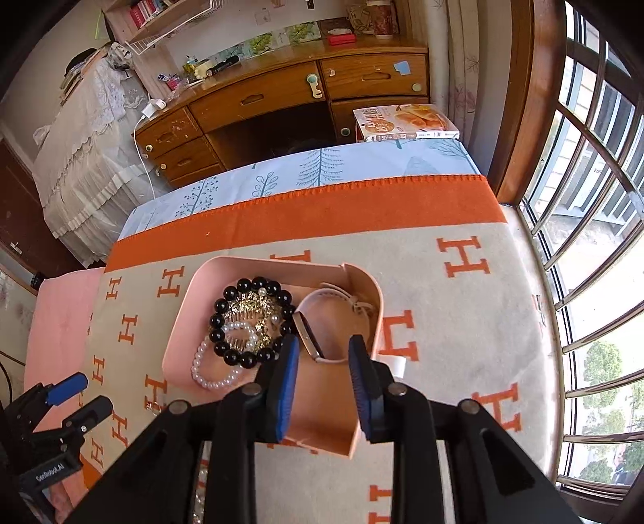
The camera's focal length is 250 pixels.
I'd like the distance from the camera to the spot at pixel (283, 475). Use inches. 6.2 in.
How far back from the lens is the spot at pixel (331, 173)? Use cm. 30.5 cm.
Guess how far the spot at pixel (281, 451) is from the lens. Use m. 0.168 m.
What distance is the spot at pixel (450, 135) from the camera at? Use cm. 45.9 cm.
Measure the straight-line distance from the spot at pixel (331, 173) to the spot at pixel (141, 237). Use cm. 35.4 cm.
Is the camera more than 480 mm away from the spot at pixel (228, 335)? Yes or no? No.
